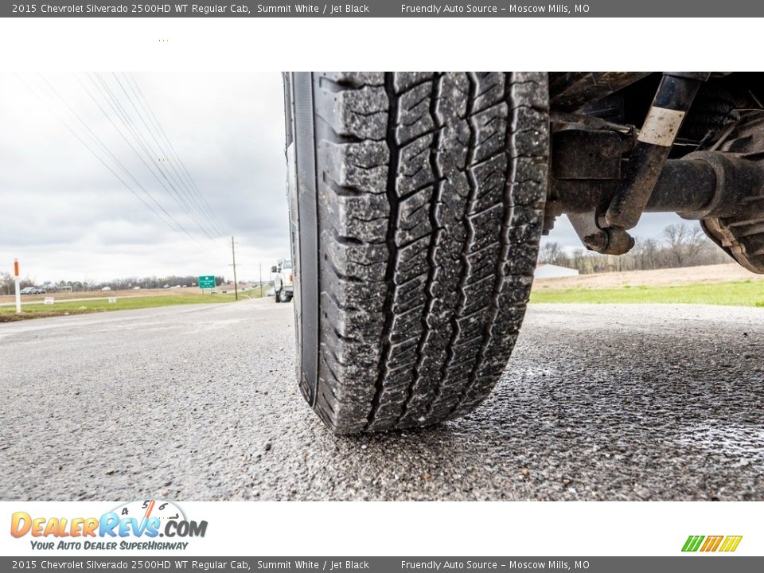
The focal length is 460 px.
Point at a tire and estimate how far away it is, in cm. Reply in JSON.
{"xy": [412, 238], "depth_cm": 51.4}
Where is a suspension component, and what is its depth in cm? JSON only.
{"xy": [649, 157], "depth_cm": 66.9}
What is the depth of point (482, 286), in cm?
55.7
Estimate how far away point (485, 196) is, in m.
0.52
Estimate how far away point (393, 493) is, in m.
0.59
